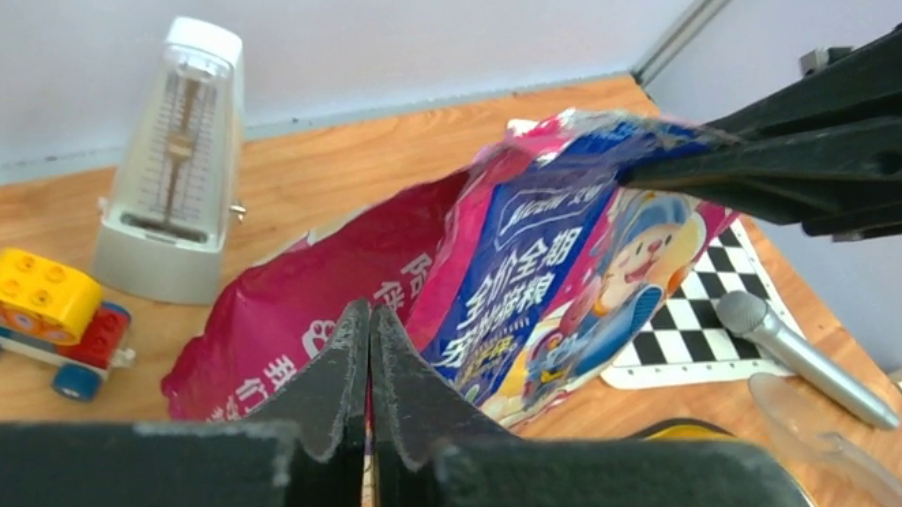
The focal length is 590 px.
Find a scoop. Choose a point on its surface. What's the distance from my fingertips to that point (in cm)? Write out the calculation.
Where the fingertips would meet: at (370, 315), depth ≈ 14.9 cm
Scoop: at (804, 440), depth ≈ 60.7 cm
Ahead = object depth - fingertip depth = 60.7 - 14.9 = 45.8 cm
Right of the fingertips ≈ 44.8 cm
Down from the fingertips ≈ 18.6 cm
Distance = sqrt(ahead^2 + right^2 + down^2) = sqrt(45.8^2 + 44.8^2 + 18.6^2) = 66.7 cm
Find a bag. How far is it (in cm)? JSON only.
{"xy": [515, 222], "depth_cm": 18.6}
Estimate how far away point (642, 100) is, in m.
0.87
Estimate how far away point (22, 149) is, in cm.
45.9
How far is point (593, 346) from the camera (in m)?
0.34
